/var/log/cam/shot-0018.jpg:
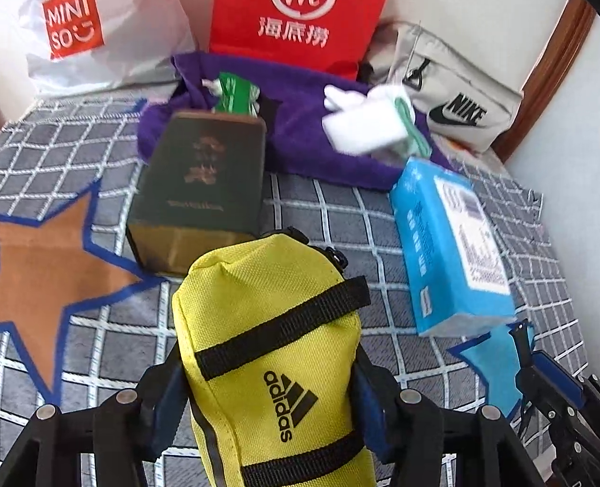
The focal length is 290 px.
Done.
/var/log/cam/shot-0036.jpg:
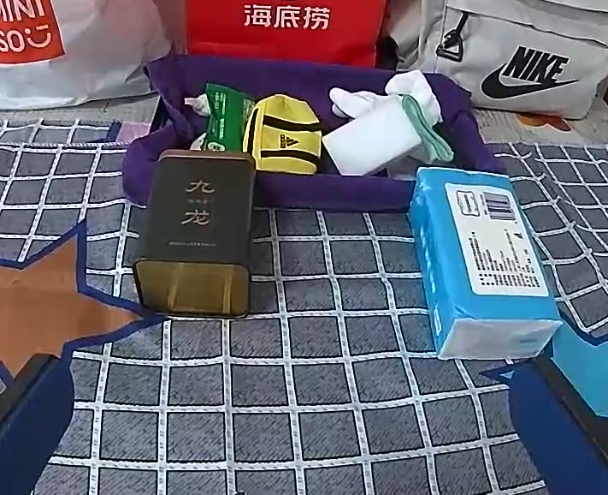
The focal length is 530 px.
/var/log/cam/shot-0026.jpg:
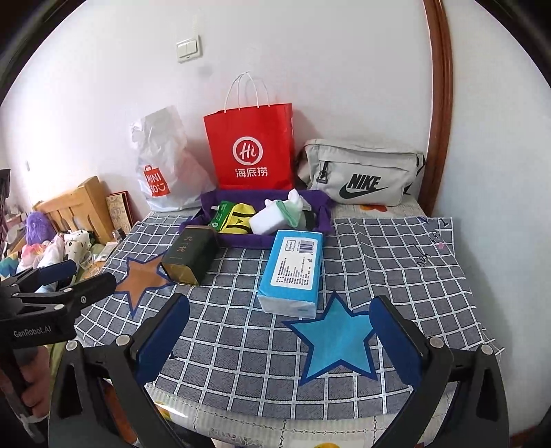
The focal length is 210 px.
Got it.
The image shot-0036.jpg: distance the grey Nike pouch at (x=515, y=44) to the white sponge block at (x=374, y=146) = 0.272 m
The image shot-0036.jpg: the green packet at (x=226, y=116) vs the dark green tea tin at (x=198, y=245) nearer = the dark green tea tin
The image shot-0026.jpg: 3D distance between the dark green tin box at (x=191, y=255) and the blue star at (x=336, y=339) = 0.296 m
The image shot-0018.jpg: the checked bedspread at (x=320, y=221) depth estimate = 0.257 m
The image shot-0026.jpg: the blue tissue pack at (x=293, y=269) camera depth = 0.342 m
